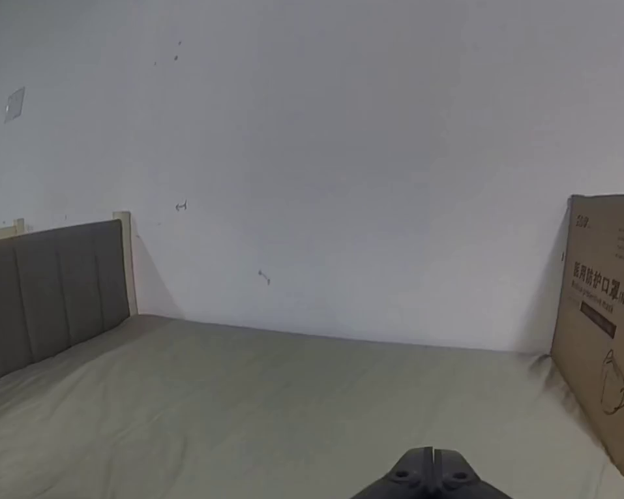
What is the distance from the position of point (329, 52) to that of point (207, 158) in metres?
0.518

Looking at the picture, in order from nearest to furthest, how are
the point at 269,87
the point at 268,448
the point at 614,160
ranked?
1. the point at 268,448
2. the point at 614,160
3. the point at 269,87

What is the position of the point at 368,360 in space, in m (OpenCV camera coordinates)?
(0.144, 0.295, 0.953)

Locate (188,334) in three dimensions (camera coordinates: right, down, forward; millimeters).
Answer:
(-411, 256, 1163)

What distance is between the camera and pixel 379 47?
3.346 ft

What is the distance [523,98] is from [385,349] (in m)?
0.841

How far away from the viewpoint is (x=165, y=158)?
1299 mm

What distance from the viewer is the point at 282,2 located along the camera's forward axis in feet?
3.615

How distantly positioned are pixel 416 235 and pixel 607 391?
666mm

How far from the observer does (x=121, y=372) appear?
0.875 meters

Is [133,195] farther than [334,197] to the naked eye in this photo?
Yes

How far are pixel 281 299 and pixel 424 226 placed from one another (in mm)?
510

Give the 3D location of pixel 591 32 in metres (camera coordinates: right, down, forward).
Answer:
(0.770, -0.715, 0.789)

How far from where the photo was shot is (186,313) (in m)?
1.339

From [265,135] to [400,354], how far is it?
2.577 feet

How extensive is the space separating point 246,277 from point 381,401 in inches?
26.15

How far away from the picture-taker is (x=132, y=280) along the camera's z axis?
1393 millimetres

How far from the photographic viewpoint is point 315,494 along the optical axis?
0.468 m

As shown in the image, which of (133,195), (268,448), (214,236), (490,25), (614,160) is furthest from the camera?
(133,195)

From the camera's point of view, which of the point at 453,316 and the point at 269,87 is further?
the point at 269,87

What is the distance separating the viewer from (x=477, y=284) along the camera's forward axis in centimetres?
99.9

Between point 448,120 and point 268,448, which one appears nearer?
point 268,448

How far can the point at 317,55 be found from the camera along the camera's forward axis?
108.4 cm
